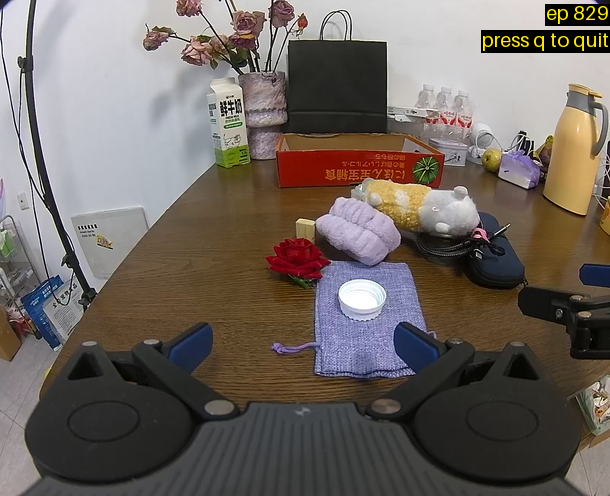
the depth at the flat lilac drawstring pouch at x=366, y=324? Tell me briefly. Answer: The depth is 22.9 centimetres.
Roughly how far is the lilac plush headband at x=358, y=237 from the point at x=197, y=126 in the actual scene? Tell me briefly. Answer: Roughly 74.8 centimetres in a straight line.
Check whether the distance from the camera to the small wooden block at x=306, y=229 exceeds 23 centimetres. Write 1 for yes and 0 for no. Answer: 1
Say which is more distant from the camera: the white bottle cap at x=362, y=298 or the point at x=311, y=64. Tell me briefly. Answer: The point at x=311, y=64 is further away.
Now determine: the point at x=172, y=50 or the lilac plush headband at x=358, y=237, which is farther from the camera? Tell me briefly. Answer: The point at x=172, y=50, I'd say.
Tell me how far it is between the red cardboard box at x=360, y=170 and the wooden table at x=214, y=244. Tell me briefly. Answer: Roughly 30.4 centimetres.
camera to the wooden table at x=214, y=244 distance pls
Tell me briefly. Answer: 36.0 centimetres from the camera.
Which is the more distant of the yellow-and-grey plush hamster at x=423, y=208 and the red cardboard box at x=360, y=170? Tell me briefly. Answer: The red cardboard box lies farther out.
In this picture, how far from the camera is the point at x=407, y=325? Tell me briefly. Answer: Somewhere near 13.1 centimetres.
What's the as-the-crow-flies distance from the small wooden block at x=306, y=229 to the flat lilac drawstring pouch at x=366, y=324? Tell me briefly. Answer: Straight line: 14.3 centimetres.
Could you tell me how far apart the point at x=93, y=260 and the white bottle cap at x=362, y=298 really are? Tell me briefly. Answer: Approximately 130.4 centimetres.
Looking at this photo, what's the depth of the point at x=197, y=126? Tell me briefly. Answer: It's roughly 78.8 centimetres from the lens.
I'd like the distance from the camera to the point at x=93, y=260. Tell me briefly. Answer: It's roughly 105.5 centimetres from the lens.
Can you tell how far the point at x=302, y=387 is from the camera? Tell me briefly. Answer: Close to 18.4 centimetres.
